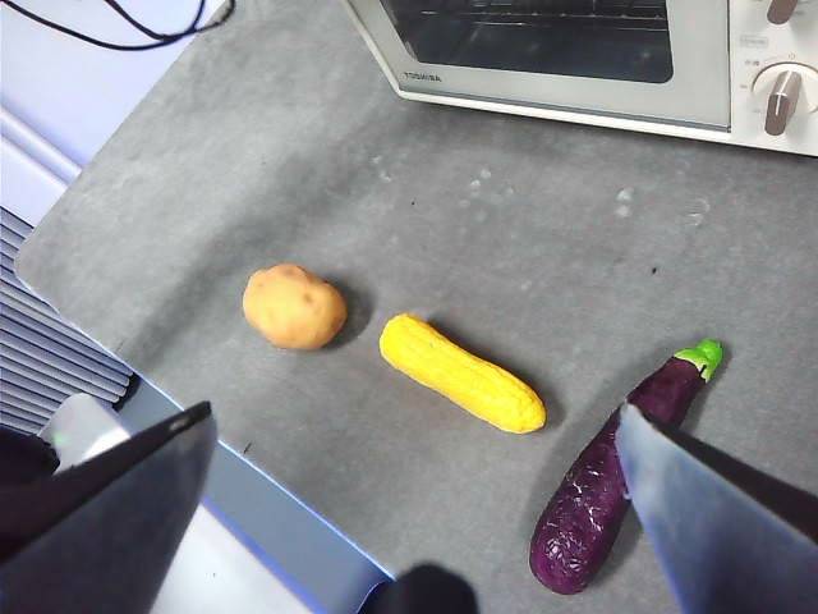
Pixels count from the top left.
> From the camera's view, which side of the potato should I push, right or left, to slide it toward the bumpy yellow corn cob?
left
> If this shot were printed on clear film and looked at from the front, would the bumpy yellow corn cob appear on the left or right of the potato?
right
